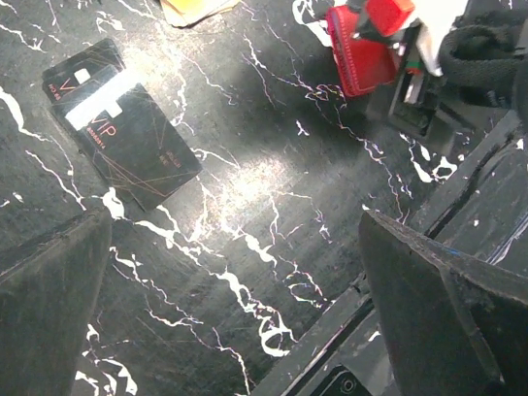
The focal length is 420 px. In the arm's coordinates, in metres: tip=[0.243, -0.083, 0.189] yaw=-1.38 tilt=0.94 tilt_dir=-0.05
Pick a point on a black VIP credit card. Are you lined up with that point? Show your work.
Black VIP credit card: pixel (136, 148)
Going straight down, the gripper lands at: (162, 196)
Gap right in the picture ≈ -0.020 m
Gap up in the picture ≈ 0.034 m
Picture right, in the arm's axes = (cos(yaw), sin(yaw)) = (cos(-1.38), sin(-1.38)) = (0.190, -0.982)
Picture up, in the arm's axes = (-sin(yaw), cos(yaw)) = (0.982, 0.190)
Move = gap right · picture right + gap up · picture up = -0.020 · (0.190, -0.982) + 0.034 · (0.982, 0.190) = (0.030, 0.026) m
Goal = tip + move = (0.243, -0.083) + (0.030, 0.026) = (0.273, -0.057) m
Length of the move = √(0.030² + 0.026²) = 0.040 m
Lined up (within 0.02 m)? 0.040 ≥ 0.02, so no
